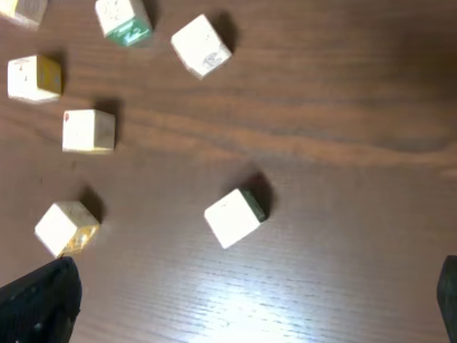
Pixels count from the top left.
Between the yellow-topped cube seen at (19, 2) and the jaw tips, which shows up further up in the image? the yellow-topped cube seen at (19, 2)
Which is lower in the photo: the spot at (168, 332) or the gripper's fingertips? the spot at (168, 332)
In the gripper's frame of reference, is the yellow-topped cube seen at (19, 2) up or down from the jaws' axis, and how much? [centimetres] 6.4 up
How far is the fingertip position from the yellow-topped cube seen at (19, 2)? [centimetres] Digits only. 34.9
